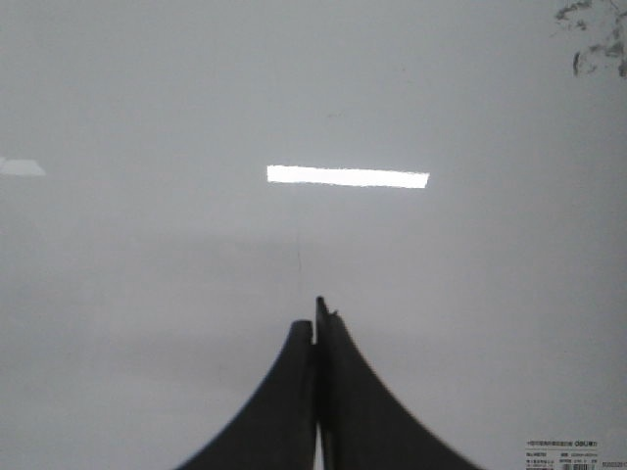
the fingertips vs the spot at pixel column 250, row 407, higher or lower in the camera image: higher
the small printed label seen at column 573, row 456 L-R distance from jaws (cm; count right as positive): +16.1
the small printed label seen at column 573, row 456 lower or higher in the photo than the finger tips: lower
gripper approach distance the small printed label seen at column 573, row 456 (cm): 13.8
